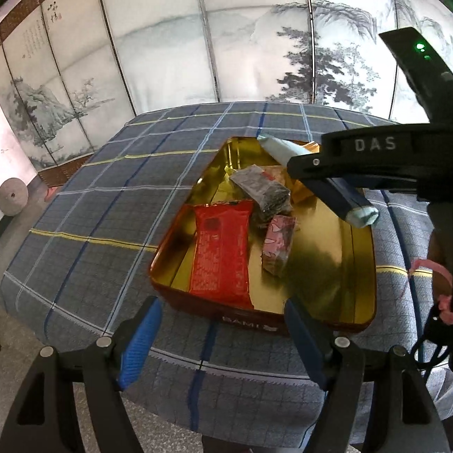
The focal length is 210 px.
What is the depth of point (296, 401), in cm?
12.3
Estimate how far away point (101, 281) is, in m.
0.219
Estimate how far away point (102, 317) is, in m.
0.190
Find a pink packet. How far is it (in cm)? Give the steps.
Location: (277, 244)
Opposite edges: (271, 274), (284, 215)
Size in the image = sqrt((284 - 271)^2 + (274 - 215)^2) = 60 px
Real size ≈ 5.6 cm
Depth = focal length * real size / size in the image = 210 * 5.6 / 60 = 19.6 cm
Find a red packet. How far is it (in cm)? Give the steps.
Location: (220, 254)
Opposite edges: (194, 255), (248, 254)
Size in the image = sqrt((248 - 194)^2 + (255 - 254)^2) = 54 px
Real size ≈ 4.9 cm
Depth = focal length * real size / size in the image = 210 * 4.9 / 54 = 19.1 cm
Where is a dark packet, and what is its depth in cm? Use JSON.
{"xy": [265, 192], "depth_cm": 20.8}
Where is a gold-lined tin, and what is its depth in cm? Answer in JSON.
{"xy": [338, 265], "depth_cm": 19.6}
